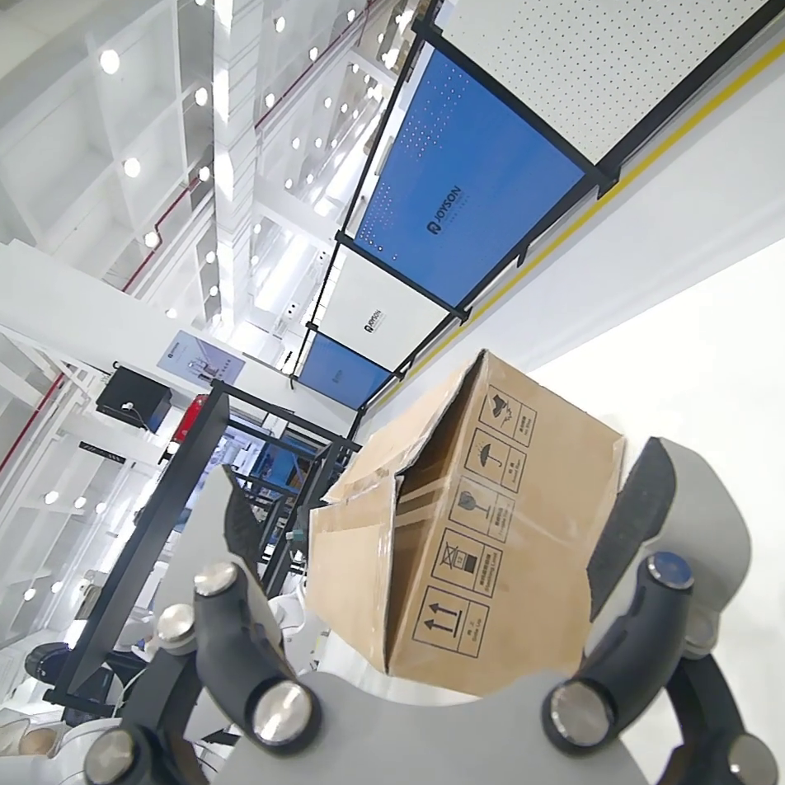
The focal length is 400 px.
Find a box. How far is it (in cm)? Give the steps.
Location: (452, 541)
Opposite edges: (427, 683), (494, 356)
Apparent span = sqrt((494 - 427)**2 + (683 - 356)**2) = 334 px
True span ~ 22.6 cm
Distance = focal length * true span / apparent span = 400 * 22.6 / 334 = 27.1 cm
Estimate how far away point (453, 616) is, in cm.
26.0
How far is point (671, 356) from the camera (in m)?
0.35
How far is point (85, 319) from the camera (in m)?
3.42
